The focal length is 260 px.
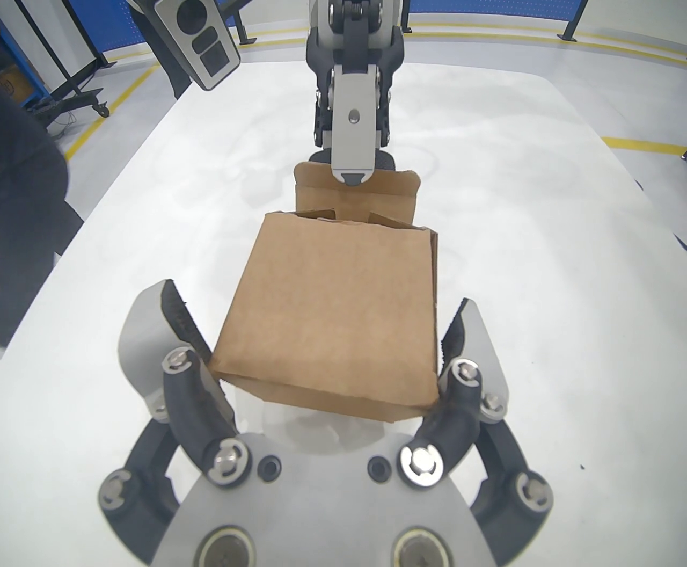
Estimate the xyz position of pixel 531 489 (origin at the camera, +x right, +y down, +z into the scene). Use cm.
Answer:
(5.3, 5.2, 6.1)

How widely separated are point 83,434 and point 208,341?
93 mm

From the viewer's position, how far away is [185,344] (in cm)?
8.8

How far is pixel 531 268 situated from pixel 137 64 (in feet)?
11.964

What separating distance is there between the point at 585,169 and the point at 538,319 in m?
0.225

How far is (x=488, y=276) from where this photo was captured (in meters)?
0.200

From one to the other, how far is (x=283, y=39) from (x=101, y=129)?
1.771 meters

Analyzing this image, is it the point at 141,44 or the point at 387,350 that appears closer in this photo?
the point at 387,350

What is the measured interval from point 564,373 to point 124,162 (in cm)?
197.8

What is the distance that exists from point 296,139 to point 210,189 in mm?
120

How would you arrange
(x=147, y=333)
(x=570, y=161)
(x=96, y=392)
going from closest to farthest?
(x=147, y=333), (x=96, y=392), (x=570, y=161)

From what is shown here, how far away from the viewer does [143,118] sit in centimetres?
167.1

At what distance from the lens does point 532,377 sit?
0.160 metres

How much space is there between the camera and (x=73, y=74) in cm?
211.9

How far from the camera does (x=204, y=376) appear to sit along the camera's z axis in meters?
0.082

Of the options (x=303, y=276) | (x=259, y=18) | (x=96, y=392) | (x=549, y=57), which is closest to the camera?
(x=303, y=276)

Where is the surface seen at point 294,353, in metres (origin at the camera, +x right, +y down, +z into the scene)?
(-0.012, 0.023, 0.091)

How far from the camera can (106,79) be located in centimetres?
221.4

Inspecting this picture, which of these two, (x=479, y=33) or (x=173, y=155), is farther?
(x=479, y=33)

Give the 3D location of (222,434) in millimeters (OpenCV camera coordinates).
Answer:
(-28, 39, 67)

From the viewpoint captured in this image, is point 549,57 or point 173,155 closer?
point 173,155

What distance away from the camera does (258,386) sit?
0.320ft

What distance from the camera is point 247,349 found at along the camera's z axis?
92mm
